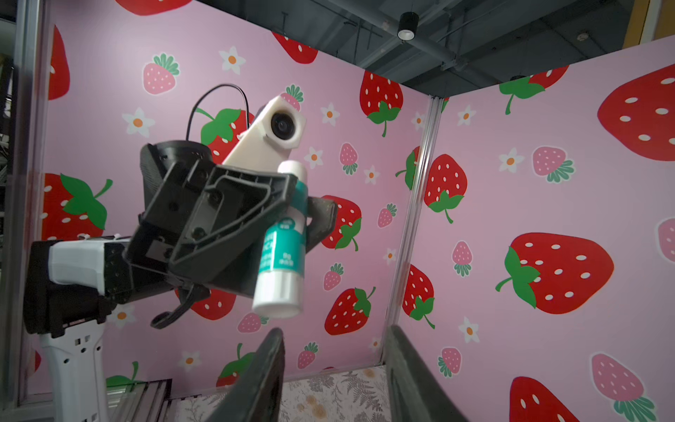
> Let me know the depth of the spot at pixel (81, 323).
~33.7cm
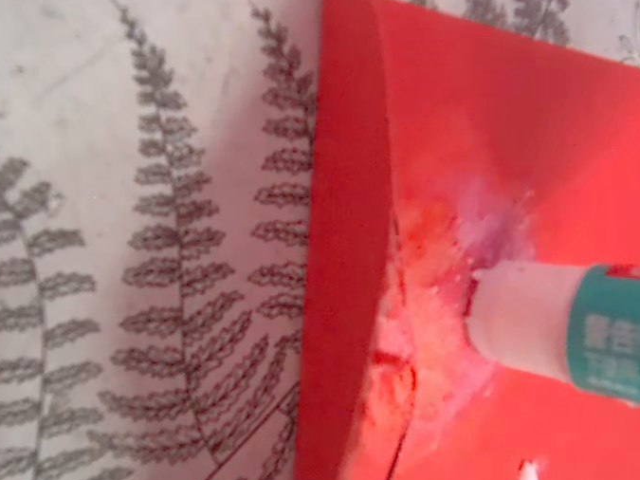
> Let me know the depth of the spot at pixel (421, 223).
~9.9cm
